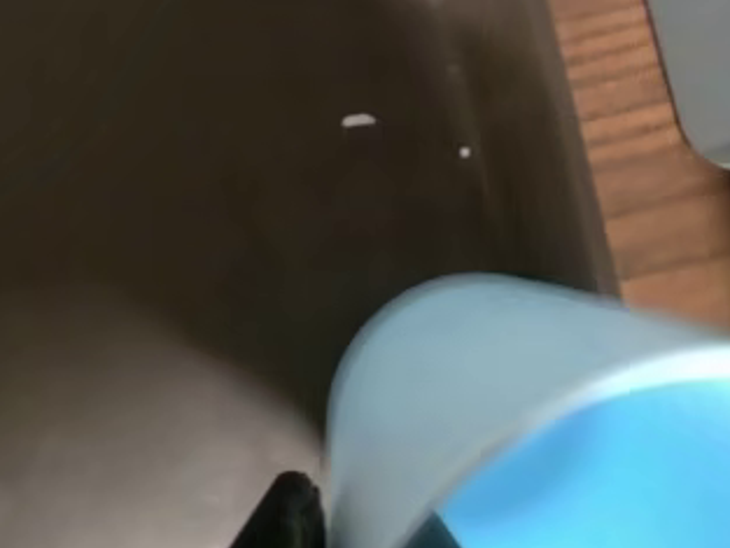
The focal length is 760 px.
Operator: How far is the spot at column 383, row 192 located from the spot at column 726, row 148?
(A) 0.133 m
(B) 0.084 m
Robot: (B) 0.084 m
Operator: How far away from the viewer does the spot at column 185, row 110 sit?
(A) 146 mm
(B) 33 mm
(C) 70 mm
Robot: (A) 146 mm
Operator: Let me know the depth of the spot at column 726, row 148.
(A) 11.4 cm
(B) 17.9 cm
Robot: (B) 17.9 cm
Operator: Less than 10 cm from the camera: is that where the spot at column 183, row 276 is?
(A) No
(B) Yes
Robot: (A) No
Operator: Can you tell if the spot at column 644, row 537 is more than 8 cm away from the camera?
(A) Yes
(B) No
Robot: (A) Yes
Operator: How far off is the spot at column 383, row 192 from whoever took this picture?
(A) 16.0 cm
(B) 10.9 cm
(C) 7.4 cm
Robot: (A) 16.0 cm
